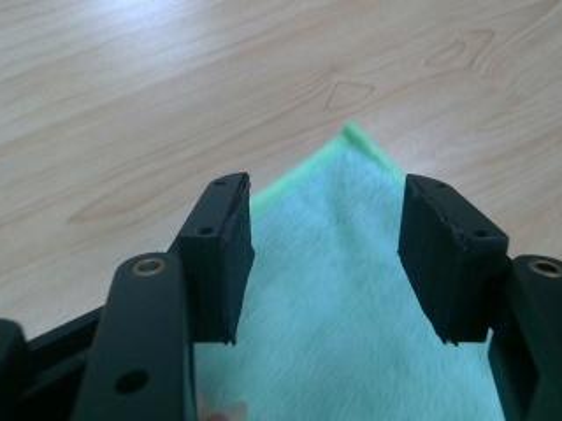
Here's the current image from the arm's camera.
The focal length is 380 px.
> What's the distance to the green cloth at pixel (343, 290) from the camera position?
153 mm.
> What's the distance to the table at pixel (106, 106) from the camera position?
179 mm.
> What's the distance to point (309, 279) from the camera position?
153 mm.
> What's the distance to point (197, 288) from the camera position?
79 mm.
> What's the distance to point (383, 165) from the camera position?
179 mm.
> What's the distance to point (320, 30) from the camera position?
213 mm.
